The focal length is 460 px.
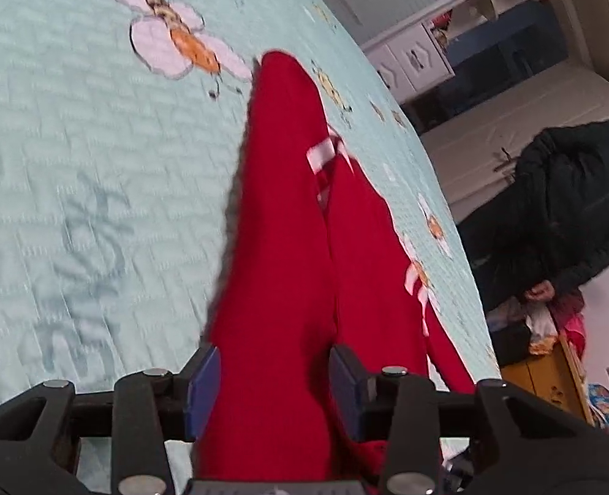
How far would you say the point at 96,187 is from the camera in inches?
8.25

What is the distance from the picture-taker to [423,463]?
0.067m

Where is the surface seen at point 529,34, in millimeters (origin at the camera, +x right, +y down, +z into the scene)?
(2426, -2235, 4032)

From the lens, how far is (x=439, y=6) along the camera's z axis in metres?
2.180

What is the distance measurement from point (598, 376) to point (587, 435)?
7.633 feet

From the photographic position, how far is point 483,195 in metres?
2.866

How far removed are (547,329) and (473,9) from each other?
7.082 ft

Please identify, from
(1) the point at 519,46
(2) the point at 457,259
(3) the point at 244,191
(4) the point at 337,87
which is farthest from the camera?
(1) the point at 519,46

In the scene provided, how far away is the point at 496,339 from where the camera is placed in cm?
164.4

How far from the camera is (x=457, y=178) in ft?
9.784

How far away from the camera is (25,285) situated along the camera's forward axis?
5.94 inches

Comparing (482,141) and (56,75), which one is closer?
(56,75)

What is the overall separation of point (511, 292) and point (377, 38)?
1.550 m

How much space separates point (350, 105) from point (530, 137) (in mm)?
2430

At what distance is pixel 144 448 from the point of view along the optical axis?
69mm

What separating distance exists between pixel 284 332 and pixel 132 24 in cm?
25.7

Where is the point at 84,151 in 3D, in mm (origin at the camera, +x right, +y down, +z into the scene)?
(-112, -49, 210)

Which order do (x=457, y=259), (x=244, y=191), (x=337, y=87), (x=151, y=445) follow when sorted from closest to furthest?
(x=151, y=445), (x=244, y=191), (x=337, y=87), (x=457, y=259)

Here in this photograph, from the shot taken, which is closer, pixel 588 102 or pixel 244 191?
pixel 244 191

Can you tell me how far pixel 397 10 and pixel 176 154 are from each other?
2.359m

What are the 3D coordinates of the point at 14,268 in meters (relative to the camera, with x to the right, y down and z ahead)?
(-0.111, 0.008, 0.149)

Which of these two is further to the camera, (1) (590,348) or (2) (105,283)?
(1) (590,348)

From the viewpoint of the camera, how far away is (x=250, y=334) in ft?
0.797
